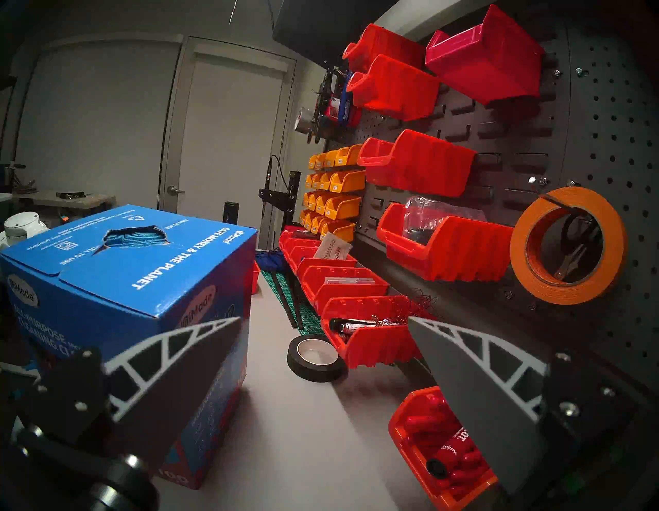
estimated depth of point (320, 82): 185.1 cm
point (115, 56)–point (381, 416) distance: 321.5 cm
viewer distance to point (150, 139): 208.5 cm
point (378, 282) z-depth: 53.0 cm
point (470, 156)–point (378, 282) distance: 29.2 cm
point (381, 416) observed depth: 37.2 cm
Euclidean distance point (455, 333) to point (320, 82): 224.0 cm
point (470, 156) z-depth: 36.4 cm
